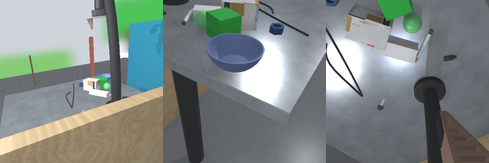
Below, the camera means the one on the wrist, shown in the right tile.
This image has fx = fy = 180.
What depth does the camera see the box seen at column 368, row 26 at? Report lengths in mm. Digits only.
361
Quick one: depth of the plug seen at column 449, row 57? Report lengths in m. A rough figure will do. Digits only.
0.47
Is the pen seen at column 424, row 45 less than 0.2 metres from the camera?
No
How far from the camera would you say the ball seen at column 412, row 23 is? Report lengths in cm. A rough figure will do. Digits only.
38
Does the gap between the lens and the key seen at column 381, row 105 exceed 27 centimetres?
Yes
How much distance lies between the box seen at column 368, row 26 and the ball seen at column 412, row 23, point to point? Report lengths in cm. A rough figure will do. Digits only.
9
